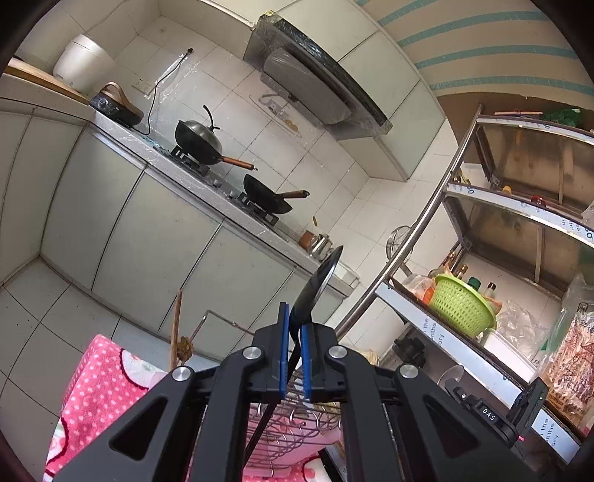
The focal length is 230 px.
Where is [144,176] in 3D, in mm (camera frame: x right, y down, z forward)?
(-572, -287, 705)

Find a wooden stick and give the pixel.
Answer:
(175, 333)

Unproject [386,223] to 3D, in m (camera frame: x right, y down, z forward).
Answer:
(0.556, -0.170, 1.306)

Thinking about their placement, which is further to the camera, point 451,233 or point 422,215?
point 451,233

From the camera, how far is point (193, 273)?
91.0 centimetres

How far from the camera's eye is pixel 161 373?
317 millimetres

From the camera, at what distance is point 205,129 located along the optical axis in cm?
93.1

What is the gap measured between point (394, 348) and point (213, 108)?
1558 mm

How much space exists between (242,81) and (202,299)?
131.4cm

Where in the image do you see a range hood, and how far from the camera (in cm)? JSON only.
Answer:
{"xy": [316, 85], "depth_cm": 101.1}

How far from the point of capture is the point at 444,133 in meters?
1.224

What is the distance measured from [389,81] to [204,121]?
1163mm

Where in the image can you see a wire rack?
(293, 430)

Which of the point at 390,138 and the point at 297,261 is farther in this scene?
the point at 390,138

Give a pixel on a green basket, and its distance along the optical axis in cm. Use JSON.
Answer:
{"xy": [460, 304], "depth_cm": 39.8}

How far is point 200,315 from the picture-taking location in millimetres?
991

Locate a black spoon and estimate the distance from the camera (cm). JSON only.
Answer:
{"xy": [317, 286], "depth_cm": 10.9}

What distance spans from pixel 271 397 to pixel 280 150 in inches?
59.24

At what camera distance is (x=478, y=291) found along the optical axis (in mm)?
666

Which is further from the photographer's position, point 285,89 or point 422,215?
point 285,89

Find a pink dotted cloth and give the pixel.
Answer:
[100,382]

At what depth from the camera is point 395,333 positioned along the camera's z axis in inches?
35.26

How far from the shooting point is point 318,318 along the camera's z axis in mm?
1228
